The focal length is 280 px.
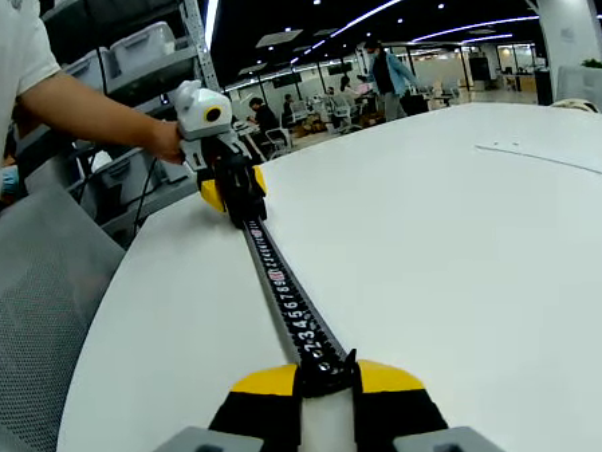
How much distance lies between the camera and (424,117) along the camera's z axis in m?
0.751

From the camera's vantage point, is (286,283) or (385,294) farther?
(286,283)

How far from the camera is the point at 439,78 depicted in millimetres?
4748

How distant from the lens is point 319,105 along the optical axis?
17.627 feet

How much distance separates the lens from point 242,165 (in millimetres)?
333

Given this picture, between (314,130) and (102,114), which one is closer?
(102,114)

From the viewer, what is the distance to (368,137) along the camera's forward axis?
0.651 meters

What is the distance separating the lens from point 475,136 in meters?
0.431

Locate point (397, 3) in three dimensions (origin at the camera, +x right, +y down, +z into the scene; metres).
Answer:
(1.693, -4.252, 3.905)

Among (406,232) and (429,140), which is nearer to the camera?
(406,232)

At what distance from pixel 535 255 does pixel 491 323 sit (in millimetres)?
71

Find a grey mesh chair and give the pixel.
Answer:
(18, 301)

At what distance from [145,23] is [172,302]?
187.0 centimetres

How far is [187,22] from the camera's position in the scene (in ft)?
4.057

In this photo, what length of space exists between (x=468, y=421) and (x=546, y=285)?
98 millimetres

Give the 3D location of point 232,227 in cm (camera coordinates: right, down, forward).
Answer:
(-8.9, 0.2, 36.0)

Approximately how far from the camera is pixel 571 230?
143 mm

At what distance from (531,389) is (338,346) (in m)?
0.094
